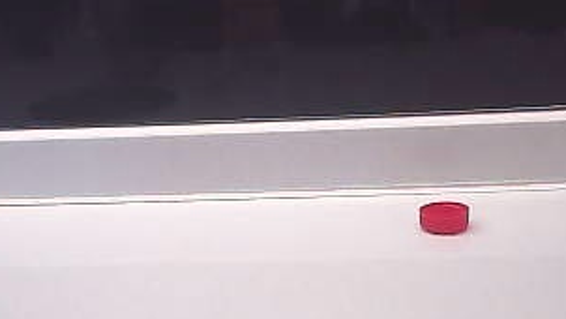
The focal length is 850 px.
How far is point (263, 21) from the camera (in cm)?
62.9
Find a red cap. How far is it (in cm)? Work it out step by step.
Position in the image: (443, 216)
Edge pixels: (420, 217), (467, 217)
Size in pixels = 467 - 420 = 47 px
Actual size ≈ 3.1 cm
Distance from the camera = focal length · actual size / size in pixels = 850 · 3.1 / 47 = 56.1 cm
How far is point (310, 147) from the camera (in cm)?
64.2
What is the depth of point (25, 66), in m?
0.649
